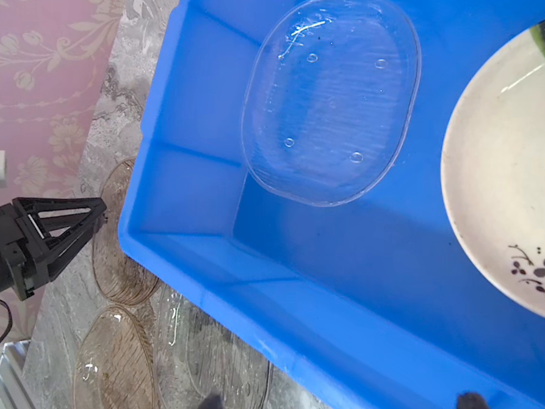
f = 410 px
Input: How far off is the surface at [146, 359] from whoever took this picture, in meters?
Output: The depth is 0.443 meters.
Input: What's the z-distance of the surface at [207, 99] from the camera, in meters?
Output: Looks like 0.325 meters.
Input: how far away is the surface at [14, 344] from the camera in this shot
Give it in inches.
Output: 27.1 inches.
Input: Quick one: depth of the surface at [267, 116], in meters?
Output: Around 0.340 meters.
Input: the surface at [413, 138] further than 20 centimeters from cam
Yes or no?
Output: Yes.
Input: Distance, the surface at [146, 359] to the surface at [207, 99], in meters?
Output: I'd say 0.260 meters.
